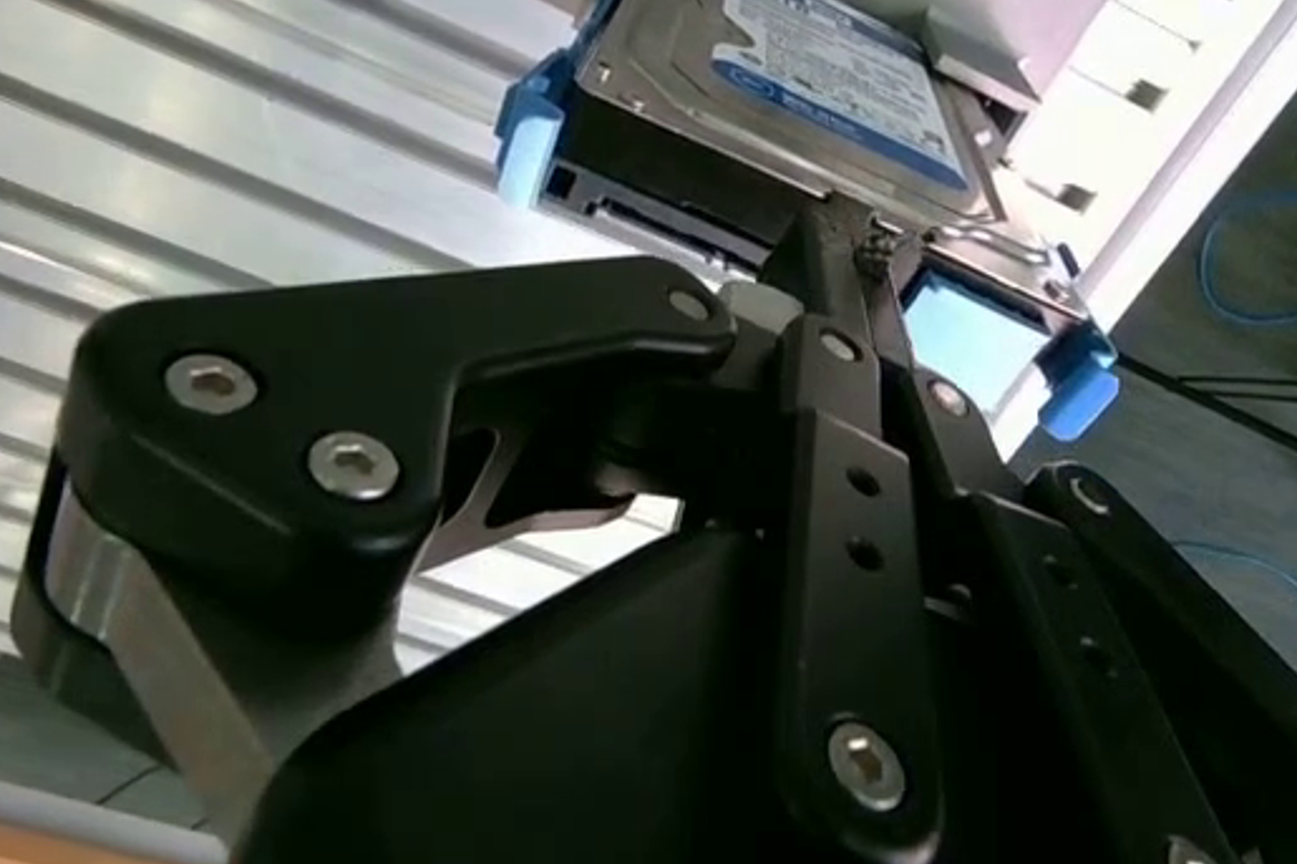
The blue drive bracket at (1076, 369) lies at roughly 18.2 cm from the camera.
